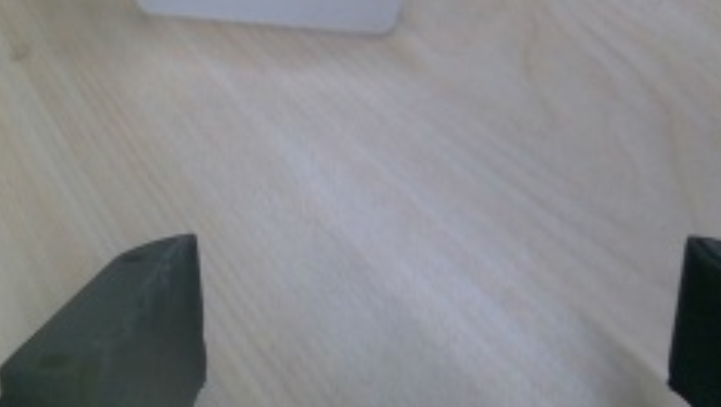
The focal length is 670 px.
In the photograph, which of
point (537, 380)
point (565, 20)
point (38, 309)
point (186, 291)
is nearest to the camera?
point (186, 291)

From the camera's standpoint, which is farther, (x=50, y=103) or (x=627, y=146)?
(x=50, y=103)

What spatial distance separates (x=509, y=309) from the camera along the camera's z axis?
0.127 meters

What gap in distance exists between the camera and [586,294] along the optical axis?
5.00 inches

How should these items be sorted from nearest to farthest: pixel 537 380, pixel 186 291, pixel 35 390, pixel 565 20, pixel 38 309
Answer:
pixel 35 390
pixel 186 291
pixel 537 380
pixel 38 309
pixel 565 20

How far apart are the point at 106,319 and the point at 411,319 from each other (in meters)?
0.067

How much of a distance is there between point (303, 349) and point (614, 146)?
79mm

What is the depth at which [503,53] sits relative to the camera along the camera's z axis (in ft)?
0.527

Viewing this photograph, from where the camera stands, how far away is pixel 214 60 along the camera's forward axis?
0.172 m

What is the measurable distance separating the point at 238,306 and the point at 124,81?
0.072 meters

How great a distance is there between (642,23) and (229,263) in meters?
0.112

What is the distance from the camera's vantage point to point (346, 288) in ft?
0.441

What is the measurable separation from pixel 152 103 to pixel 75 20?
0.137 ft

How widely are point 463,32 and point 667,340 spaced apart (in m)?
0.087

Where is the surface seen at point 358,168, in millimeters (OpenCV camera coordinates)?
(0, -8, 149)

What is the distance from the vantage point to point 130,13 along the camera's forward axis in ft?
0.607

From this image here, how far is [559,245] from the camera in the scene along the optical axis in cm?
13.3

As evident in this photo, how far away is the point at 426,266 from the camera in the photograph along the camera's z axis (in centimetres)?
13.4

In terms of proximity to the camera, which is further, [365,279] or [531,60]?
[531,60]

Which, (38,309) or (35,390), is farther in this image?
(38,309)

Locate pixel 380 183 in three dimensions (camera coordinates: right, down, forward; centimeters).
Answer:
(0.4, -0.4, 14.6)

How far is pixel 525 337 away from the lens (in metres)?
0.124

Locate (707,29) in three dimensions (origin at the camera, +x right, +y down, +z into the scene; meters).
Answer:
(0.082, -0.041, 0.157)
